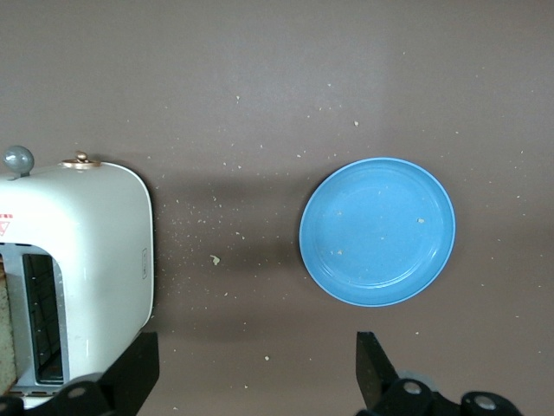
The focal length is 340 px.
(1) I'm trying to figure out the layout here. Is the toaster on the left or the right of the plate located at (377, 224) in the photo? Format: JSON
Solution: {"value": "left"}
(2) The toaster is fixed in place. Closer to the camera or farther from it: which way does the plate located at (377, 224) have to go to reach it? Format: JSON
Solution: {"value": "closer"}
